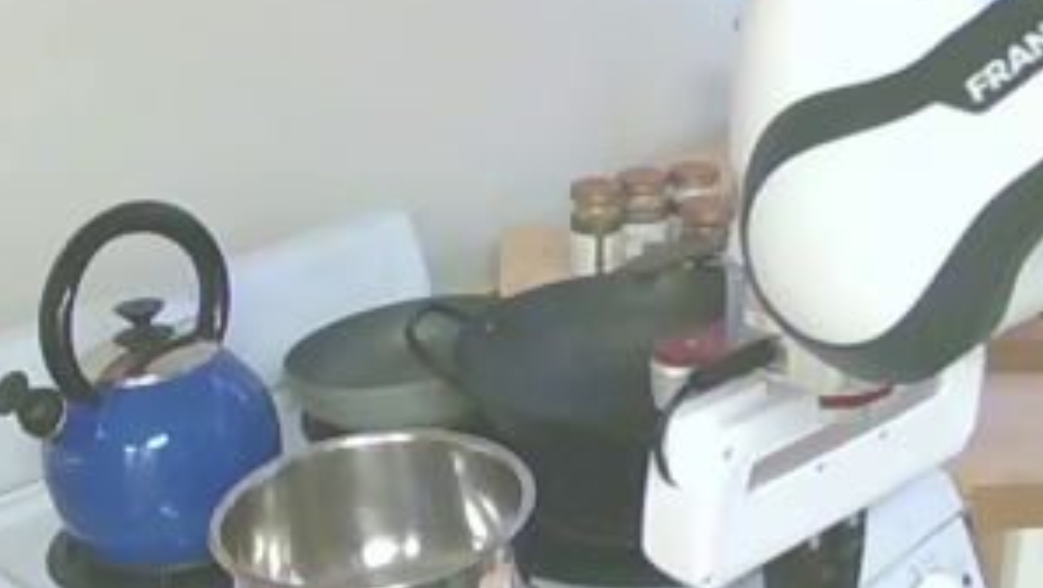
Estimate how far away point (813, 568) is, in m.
0.635
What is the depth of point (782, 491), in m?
0.592
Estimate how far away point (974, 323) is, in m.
0.427
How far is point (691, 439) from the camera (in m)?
0.564
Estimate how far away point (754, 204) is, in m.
0.461
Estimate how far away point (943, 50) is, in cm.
40.9
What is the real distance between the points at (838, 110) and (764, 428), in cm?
17.5
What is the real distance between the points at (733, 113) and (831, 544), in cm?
21.3
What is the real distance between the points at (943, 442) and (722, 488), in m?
0.158
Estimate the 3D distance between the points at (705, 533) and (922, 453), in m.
0.148
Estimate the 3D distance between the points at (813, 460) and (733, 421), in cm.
6.2
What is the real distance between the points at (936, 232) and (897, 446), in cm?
24.5
